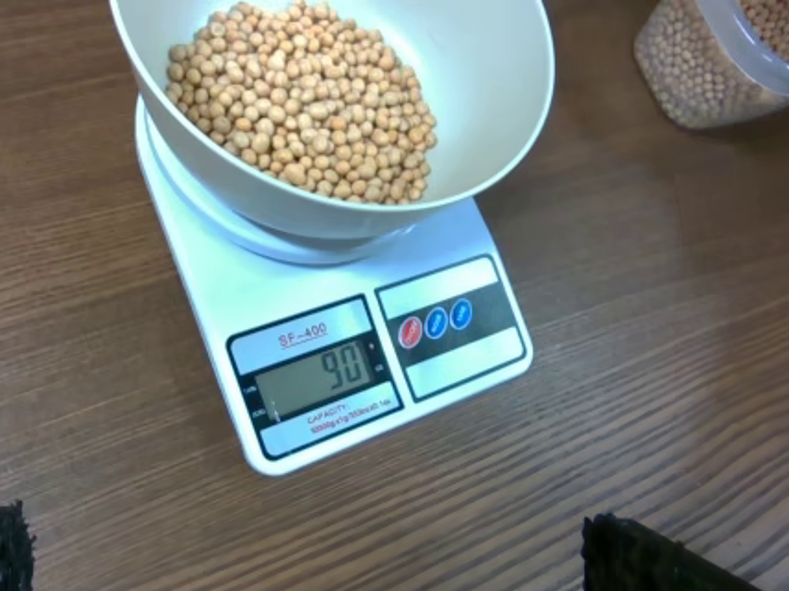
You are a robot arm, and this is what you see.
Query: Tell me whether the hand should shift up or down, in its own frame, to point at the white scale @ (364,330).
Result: You'd move down.
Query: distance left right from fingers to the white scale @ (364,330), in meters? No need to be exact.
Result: Should be 0.02 meters right.
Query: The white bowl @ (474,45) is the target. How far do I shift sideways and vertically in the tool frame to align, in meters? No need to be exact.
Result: Move 0.07 meters right and 0.07 meters up.
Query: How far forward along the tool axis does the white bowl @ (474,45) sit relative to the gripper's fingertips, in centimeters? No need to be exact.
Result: About 22 centimeters along the axis.
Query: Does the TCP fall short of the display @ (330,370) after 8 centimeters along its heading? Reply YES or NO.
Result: YES
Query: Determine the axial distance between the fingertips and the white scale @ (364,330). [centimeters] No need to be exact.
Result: Roughly 17 centimeters ahead of the tips.
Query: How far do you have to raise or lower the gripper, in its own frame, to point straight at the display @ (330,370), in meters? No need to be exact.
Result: You'd move 0.06 meters down.
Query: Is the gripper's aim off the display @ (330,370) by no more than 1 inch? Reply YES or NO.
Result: NO
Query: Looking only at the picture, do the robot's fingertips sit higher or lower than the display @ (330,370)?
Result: In the picture, the robot's fingertips appear lower than the display @ (330,370).
